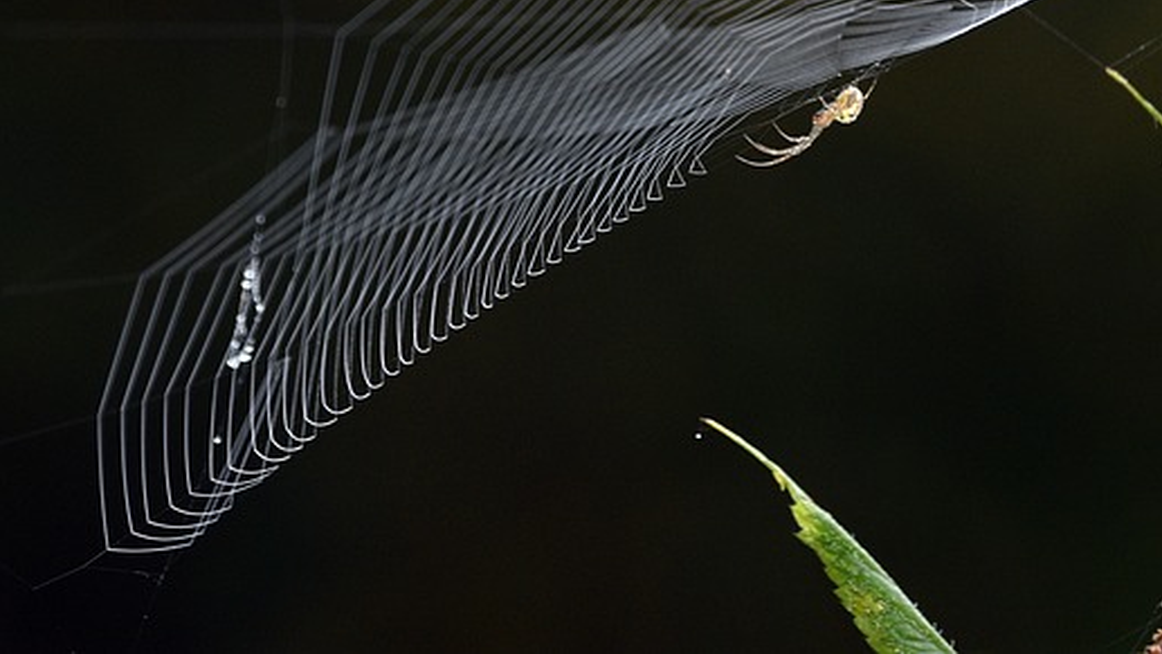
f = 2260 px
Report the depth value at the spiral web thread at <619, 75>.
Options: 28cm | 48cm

28cm

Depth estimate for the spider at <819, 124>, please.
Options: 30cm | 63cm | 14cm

30cm

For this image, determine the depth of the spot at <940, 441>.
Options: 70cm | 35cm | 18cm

35cm

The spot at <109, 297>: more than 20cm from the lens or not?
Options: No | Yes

Yes

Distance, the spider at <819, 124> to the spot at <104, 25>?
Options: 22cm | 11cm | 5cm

11cm

